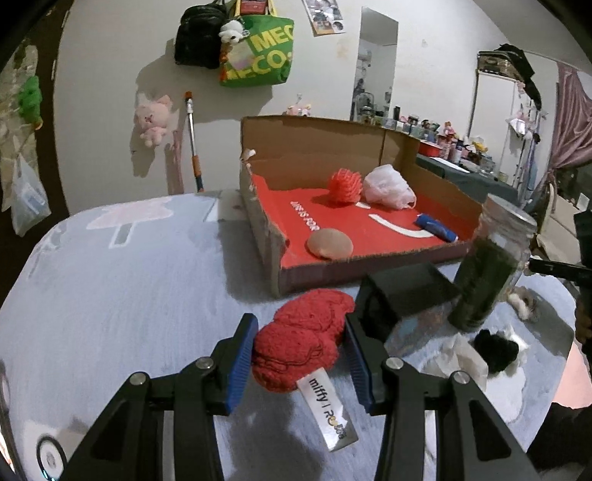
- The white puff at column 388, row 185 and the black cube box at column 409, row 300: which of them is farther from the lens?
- the white puff
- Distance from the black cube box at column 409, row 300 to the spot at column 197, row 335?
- 15.3 cm
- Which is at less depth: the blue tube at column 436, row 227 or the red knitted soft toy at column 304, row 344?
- the red knitted soft toy
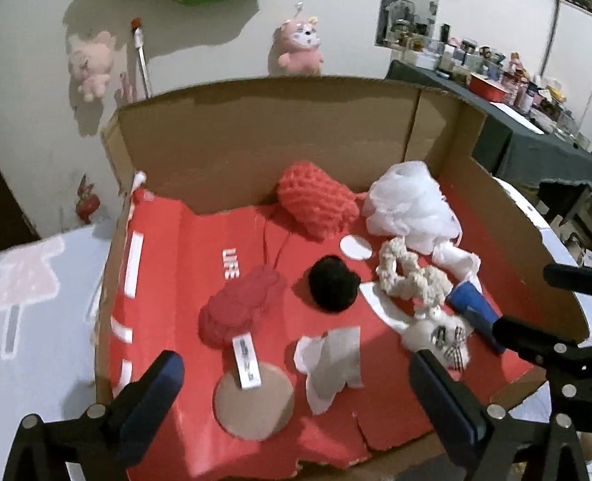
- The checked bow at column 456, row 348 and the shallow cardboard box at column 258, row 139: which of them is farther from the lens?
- the shallow cardboard box
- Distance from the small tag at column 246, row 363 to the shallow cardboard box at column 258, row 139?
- 18.8 cm
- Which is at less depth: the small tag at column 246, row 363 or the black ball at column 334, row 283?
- the small tag
